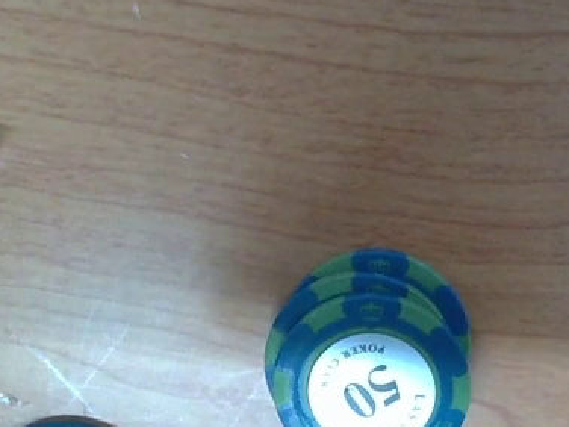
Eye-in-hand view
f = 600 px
The distance between the lens and the spot at pixel (164, 31) is 12.2 centimeters.
The distance between the lens and the spot at pixel (261, 171) is 12.3 centimeters.
The distance between the lens and the spot at pixel (177, 31) is 12.1 centimeters.
The distance between the lens and the spot at pixel (40, 268) is 13.5 centimeters.
